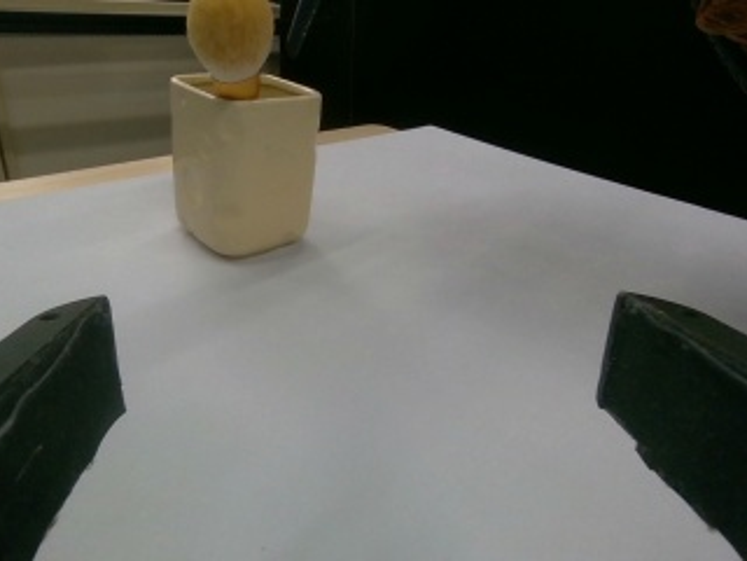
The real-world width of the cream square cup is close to 96 mm.
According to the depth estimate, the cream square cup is 306 mm from the camera.
